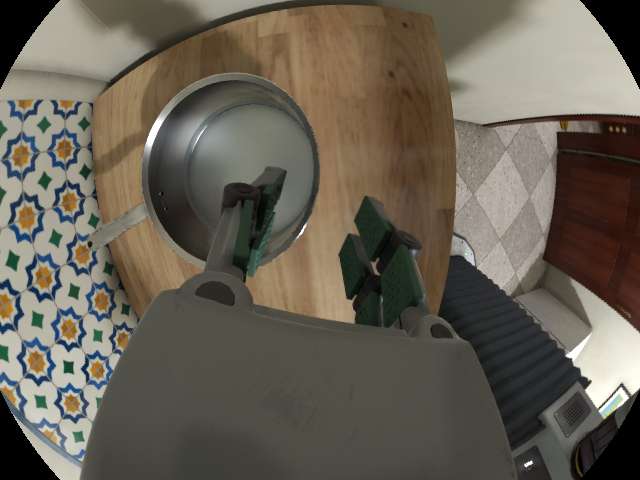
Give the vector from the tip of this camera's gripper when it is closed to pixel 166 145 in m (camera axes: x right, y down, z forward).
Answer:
(-0.159, -0.092, 0.040)

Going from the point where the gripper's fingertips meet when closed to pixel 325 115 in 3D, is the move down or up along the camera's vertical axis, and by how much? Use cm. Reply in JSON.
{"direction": "up", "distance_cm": 13.6}

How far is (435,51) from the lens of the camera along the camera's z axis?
17.5 centimetres

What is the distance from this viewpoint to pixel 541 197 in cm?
106.1

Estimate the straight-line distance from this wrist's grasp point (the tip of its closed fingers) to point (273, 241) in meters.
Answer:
0.105

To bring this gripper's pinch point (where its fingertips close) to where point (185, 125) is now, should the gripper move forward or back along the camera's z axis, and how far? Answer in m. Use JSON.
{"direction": "forward", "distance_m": 0.047}

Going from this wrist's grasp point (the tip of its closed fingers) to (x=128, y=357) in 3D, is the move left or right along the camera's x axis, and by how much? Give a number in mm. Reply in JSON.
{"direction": "left", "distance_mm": 25}

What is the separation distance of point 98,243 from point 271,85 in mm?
297

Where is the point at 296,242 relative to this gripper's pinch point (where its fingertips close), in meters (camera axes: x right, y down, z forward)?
(-0.027, 0.010, 0.141)

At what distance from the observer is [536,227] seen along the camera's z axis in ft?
3.765

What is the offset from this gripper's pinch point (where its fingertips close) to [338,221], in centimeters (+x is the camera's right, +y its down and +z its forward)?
(2.6, -1.5, 13.0)

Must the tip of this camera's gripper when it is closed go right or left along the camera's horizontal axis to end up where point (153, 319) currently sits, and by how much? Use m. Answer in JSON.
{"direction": "left", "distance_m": 0.024}

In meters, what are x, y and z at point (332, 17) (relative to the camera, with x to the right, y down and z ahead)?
(0.016, -0.287, 0.167)

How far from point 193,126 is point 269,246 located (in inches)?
6.57

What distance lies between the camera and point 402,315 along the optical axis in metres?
0.063

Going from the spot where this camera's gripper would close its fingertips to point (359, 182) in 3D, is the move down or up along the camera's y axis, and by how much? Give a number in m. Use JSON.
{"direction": "up", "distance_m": 0.061}

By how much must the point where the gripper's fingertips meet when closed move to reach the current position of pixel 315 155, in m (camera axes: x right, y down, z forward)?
(0.000, -0.056, 0.021)

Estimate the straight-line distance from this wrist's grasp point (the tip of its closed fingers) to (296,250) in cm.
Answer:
14.8

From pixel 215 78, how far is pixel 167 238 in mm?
157

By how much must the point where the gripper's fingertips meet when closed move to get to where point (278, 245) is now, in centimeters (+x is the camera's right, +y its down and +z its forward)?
(-3.4, 1.2, 6.0)
